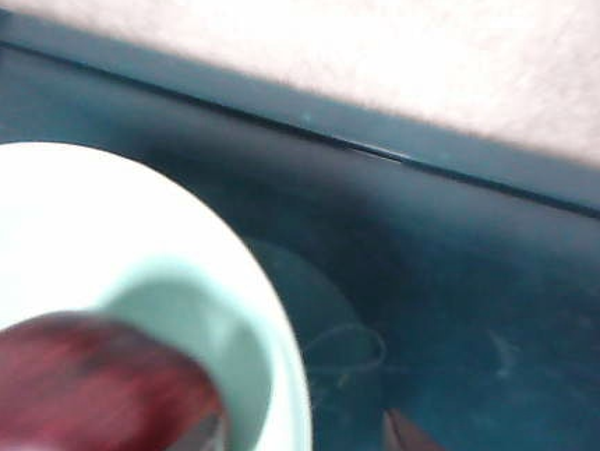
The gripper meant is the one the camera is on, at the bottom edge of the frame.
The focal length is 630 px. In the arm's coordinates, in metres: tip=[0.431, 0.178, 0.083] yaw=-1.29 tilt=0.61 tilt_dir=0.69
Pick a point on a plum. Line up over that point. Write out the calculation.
Plum: at (59, 426)
Spot straight below the gripper: (305, 434)
Offset right in the picture ≈ -0.046 m
Offset up in the picture ≈ 0.001 m
Picture right, in the arm's axes = (cos(yaw), sin(yaw)) = (cos(-1.29), sin(-1.29)) = (0.277, -0.961)
Picture up, in the arm's axes = (-sin(yaw), cos(yaw)) = (0.961, 0.277)
Move = offset right × picture right + offset up × picture up = -0.046 × (0.277, -0.961) + 0.001 × (0.961, 0.277) = (-0.012, 0.044) m
Target = tip + move = (0.431, 0.178) + (-0.012, 0.044) = (0.419, 0.222) m
Distance to move = √((-0.012)² + 0.044²) = 0.046 m
Lined up to begin with (within 0.02 m)? 0.046 ≥ 0.02, so no
